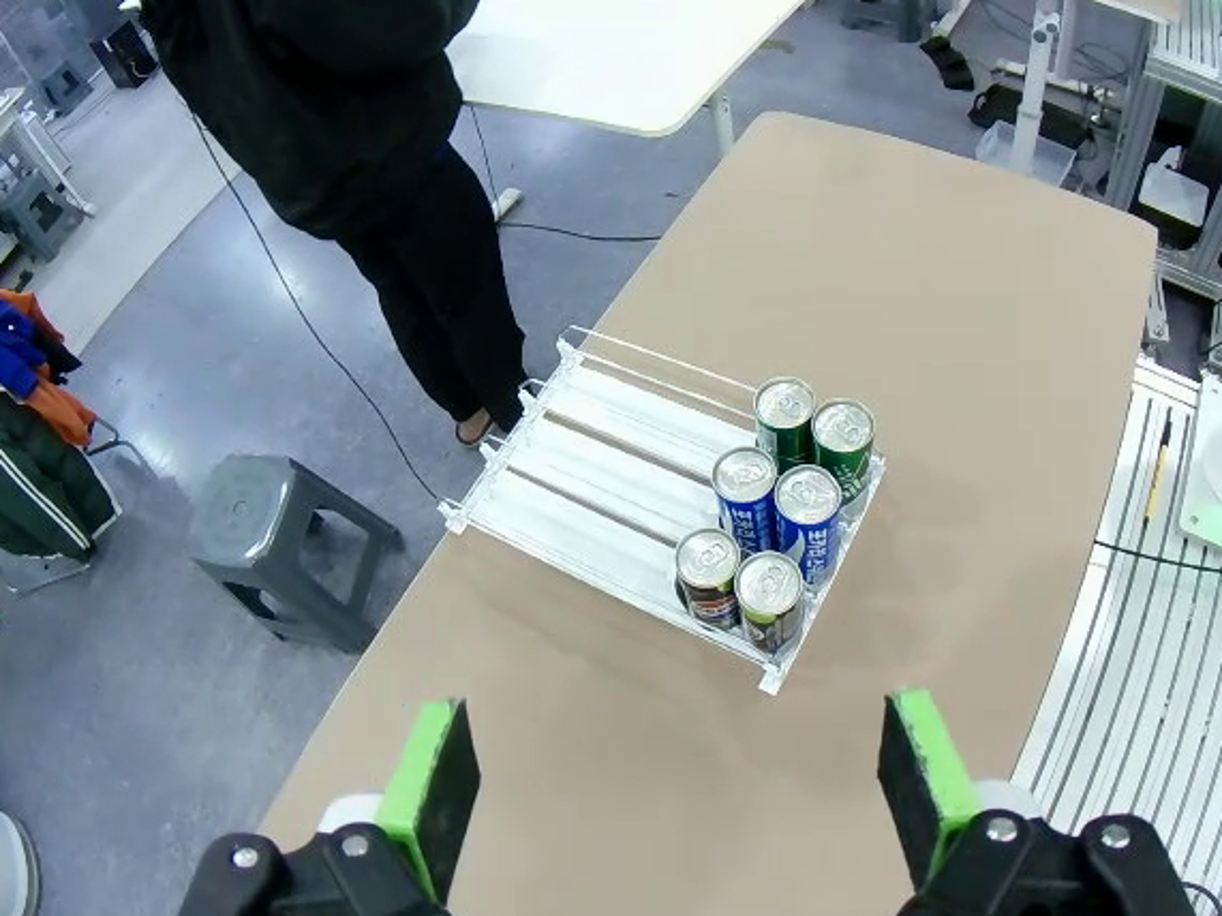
Does the green can located at (844, 426) fit in 2 cm of space side to side?
Answer:
No
Estimate how far from the lens the grey stool located at (260, 506) is. Give it in centimeters. Number only.
Answer:
142.0
If I drew a straight line from the blue can located at (745, 474) to the green can located at (844, 426), how long would it be? Give it in centimeters. Number only.
Answer:
9.0
What distance separates the green can located at (844, 426) from the camera? Give it in centimeters. Number only.
Answer:
61.1
What is the distance between the camera and the blue can located at (745, 474)? Give it in centimeters. Number only.
Answer:
60.3
